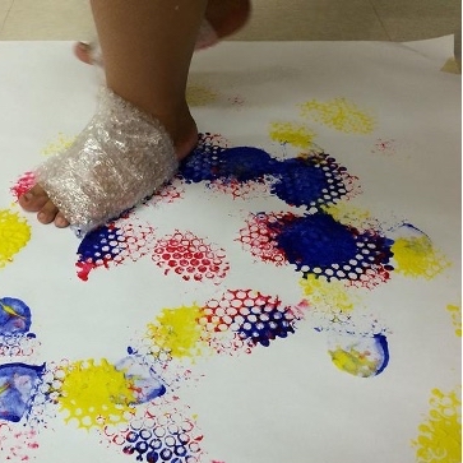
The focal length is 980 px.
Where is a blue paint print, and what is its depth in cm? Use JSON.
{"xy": [310, 181], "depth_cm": 92.7}
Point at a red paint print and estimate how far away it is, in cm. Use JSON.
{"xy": [190, 258], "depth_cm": 87.1}
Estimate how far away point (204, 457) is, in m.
0.757
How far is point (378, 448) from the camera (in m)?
0.753
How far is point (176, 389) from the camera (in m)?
0.791
